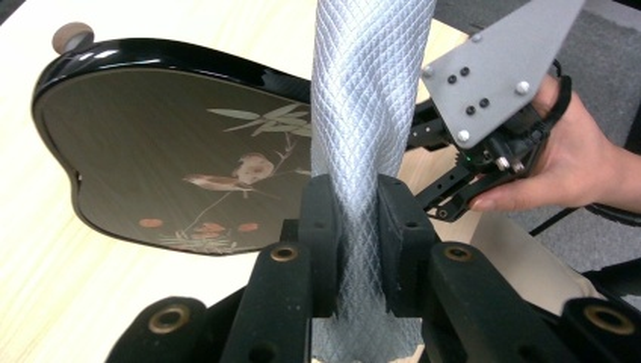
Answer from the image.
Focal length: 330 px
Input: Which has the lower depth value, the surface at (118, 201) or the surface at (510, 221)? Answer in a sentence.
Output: That would be the surface at (118, 201).
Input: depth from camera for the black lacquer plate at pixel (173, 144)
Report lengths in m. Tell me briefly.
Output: Close to 0.146 m.
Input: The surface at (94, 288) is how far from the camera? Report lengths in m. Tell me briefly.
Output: Close to 0.323 m.
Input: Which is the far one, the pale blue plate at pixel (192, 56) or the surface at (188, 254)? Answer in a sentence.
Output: I can't spot any pale blue plate.
